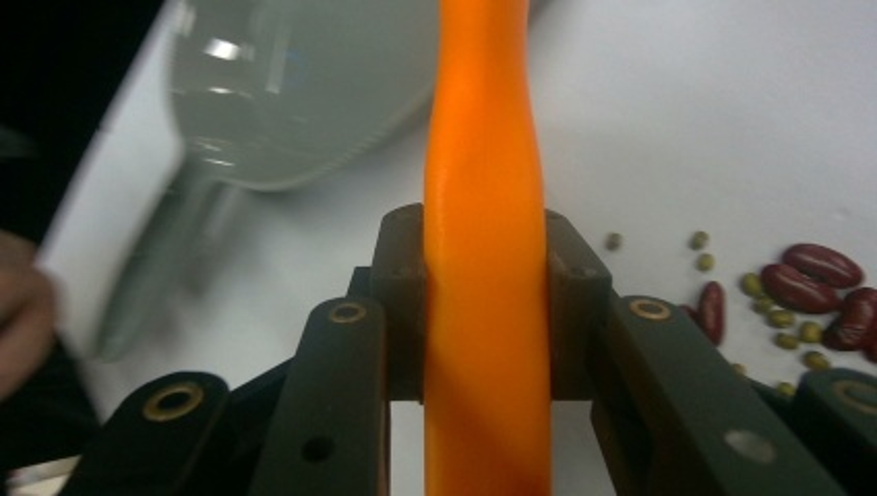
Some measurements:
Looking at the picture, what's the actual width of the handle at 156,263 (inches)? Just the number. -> 0.9
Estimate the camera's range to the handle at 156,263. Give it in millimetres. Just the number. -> 197
